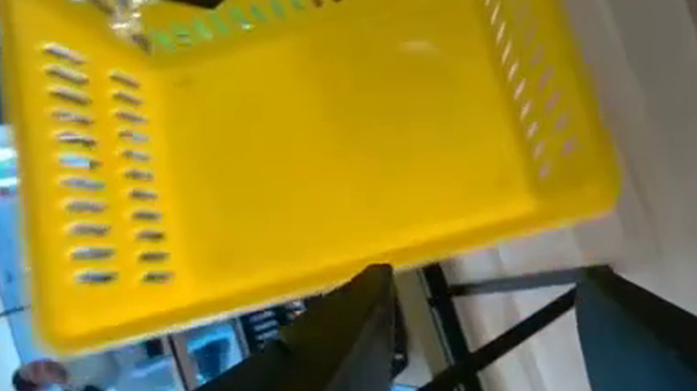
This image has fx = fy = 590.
[request] What's the additional depth of the point at (x=528, y=350) compared with the point at (x=341, y=206)? Roughly is fine.
[reply] 0.24 m
[request] In this picture, how far from the camera is the point at (x=90, y=10)? Roughly is fine.
[reply] 0.23 m
[request] the depth at the point at (x=319, y=171)? Roughly is fine.
[reply] 0.23 m
